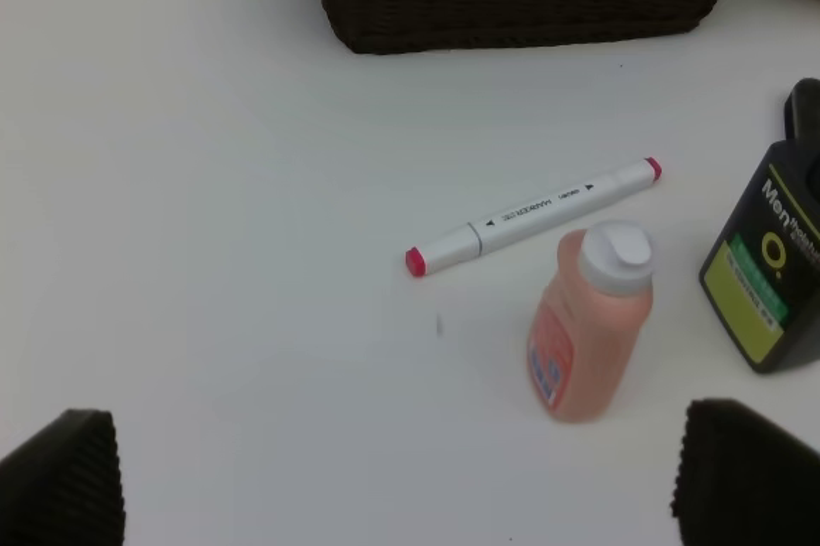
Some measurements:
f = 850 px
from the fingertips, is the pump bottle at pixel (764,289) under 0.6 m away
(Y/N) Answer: Y
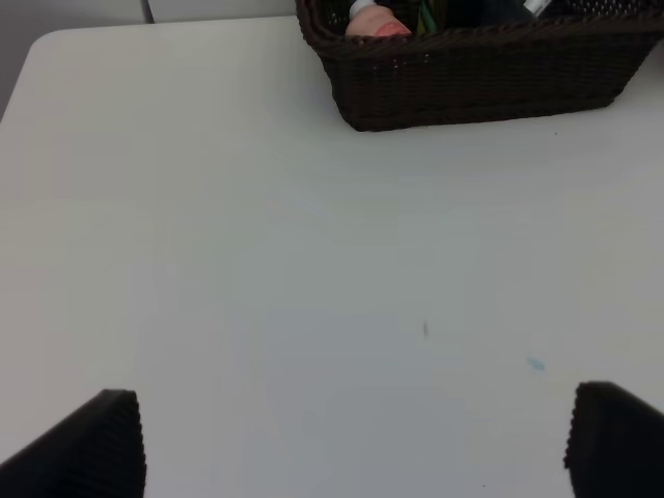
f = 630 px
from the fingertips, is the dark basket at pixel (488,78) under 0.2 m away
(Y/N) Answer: N
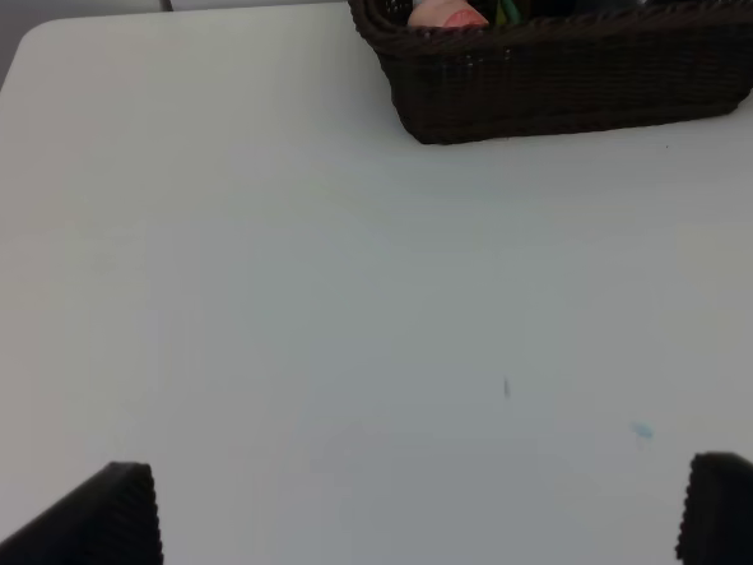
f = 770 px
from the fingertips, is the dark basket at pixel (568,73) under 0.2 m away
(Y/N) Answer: N
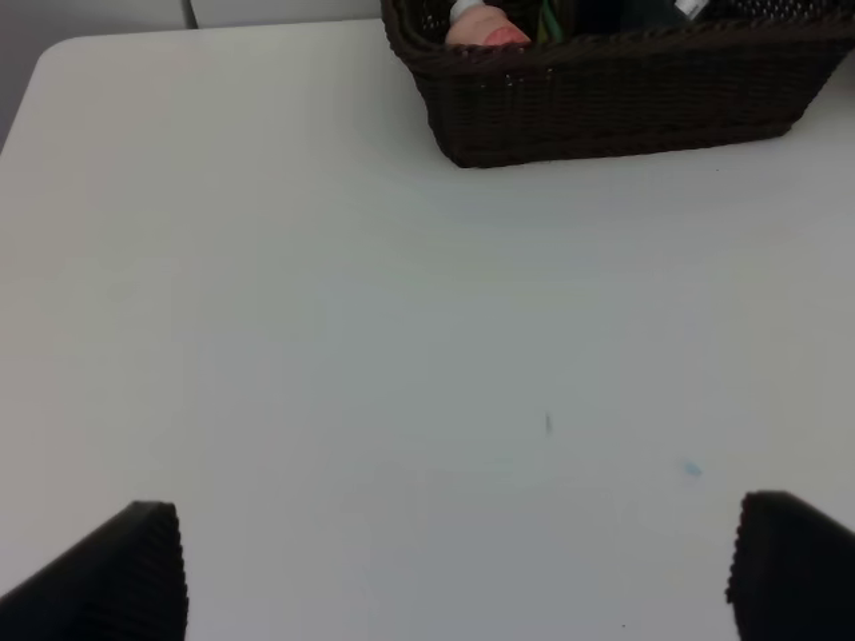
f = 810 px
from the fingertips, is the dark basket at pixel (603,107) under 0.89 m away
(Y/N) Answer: Y
